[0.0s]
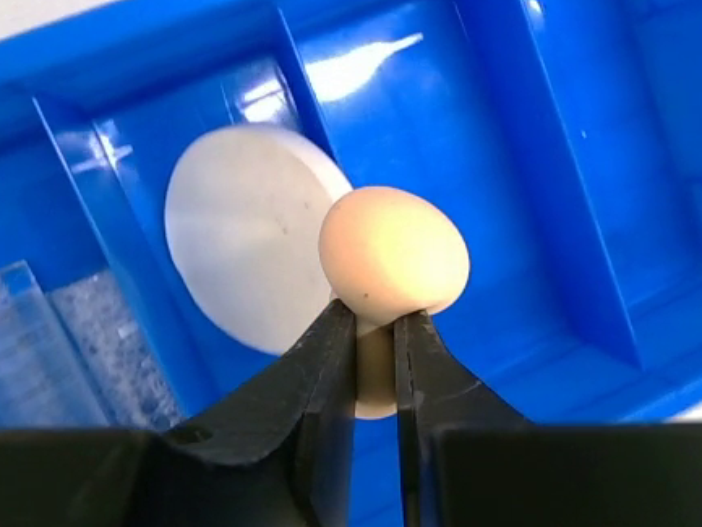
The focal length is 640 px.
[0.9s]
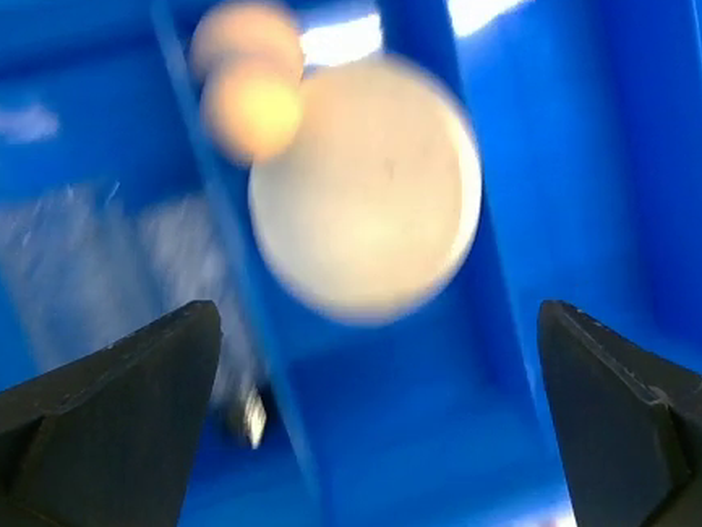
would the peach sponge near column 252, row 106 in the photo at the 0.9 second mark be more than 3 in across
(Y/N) N
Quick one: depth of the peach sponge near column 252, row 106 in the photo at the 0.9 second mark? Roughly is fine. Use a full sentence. The range from the camera to the peach sponge near column 252, row 106 in the photo at the 0.9 second mark is 8 in.
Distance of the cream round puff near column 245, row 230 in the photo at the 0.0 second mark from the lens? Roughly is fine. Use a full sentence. The camera's distance to the cream round puff near column 245, row 230 in the photo at the 0.0 second mark comes out to 9 in.
